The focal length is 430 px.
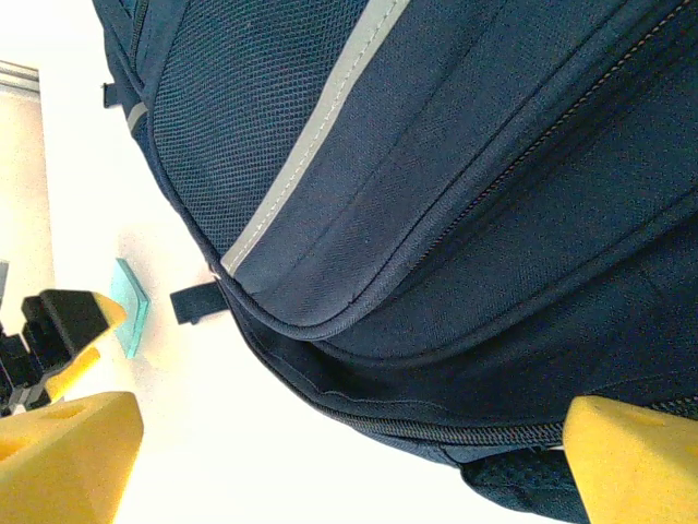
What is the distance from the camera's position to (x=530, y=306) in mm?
131

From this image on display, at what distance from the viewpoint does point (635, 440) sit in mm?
72

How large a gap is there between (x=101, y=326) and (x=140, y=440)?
30.4cm

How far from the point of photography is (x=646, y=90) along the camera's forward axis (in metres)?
0.111

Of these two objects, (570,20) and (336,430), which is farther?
(336,430)

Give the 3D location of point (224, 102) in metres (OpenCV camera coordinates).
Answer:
(-0.050, -0.065, 0.174)

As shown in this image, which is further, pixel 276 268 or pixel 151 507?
pixel 151 507

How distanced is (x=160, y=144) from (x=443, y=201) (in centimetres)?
15.1

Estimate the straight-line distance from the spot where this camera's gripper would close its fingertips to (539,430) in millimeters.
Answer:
61

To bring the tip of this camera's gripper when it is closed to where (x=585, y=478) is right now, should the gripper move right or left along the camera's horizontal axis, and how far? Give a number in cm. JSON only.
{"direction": "right", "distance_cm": 4.8}

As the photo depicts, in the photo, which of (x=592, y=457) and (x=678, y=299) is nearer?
(x=592, y=457)

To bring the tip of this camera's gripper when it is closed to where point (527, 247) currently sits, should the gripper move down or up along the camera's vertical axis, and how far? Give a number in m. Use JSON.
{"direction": "up", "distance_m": 0.038}

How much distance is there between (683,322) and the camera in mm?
111

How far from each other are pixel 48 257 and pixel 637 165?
80.1 centimetres

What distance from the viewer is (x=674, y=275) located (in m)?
0.114

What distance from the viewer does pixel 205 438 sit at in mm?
355

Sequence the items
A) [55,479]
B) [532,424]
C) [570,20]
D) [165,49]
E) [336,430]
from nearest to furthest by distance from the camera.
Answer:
[55,479]
[570,20]
[532,424]
[165,49]
[336,430]

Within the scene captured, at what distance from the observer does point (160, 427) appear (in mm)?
409

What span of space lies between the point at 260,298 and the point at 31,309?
0.263 metres

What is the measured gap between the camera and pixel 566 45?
0.096 meters

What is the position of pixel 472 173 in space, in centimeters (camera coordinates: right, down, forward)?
(3.4, -2.3, 11.2)

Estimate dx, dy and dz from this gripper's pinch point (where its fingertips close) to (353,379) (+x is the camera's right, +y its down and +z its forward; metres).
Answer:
(0.002, 0.016, 0.085)

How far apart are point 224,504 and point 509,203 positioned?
33.2 centimetres

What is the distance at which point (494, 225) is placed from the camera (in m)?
0.137

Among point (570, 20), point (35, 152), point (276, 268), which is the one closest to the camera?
point (570, 20)

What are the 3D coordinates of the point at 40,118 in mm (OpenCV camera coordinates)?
(-513, -239, 712)

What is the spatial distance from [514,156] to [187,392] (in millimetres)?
353
